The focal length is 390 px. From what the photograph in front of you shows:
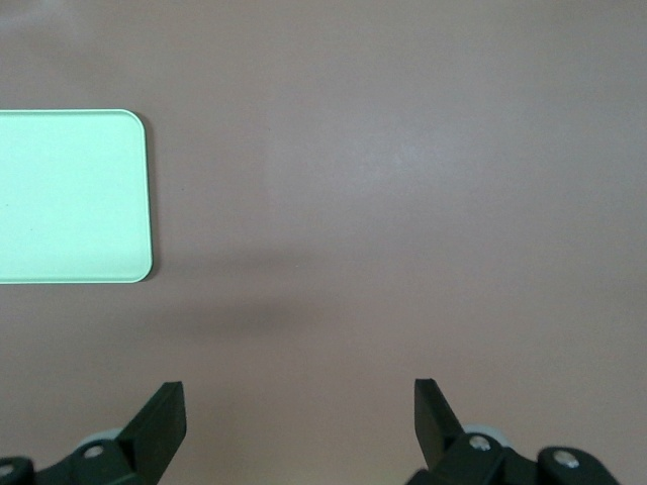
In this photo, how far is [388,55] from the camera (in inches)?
22.88

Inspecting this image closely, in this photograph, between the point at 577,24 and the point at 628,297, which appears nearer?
the point at 577,24

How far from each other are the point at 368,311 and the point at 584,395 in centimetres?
38.7

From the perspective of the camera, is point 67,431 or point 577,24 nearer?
point 577,24

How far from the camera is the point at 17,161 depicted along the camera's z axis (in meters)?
0.59

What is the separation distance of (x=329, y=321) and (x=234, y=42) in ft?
1.48

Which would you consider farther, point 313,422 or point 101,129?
point 313,422

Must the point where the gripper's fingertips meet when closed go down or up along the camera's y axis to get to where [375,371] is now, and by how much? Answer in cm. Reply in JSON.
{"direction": "down", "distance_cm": 14.7}

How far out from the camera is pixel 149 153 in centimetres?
59.9

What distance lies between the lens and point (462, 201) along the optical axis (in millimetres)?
605

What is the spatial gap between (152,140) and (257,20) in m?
0.24

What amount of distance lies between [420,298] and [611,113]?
0.40 metres

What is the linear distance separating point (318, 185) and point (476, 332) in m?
0.35

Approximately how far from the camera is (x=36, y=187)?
60.0cm

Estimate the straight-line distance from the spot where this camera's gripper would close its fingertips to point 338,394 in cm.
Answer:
51.3

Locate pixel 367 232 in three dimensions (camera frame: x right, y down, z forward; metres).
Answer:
(0.065, -0.018, 0.611)

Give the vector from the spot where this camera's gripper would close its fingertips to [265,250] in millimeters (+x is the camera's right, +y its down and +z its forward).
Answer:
(-84, -50, 451)

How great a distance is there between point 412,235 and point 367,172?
4.79 inches

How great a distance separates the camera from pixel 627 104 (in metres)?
0.59

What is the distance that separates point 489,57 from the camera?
581 millimetres

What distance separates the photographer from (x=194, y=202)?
607mm

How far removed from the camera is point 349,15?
575 mm

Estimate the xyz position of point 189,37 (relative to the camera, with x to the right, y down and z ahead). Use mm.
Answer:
(-204, -308, 579)

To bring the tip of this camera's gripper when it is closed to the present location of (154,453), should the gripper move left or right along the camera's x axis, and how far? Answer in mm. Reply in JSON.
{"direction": "left", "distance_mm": 44}

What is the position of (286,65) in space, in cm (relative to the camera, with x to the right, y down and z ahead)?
(-5.9, -26.8, 58.4)
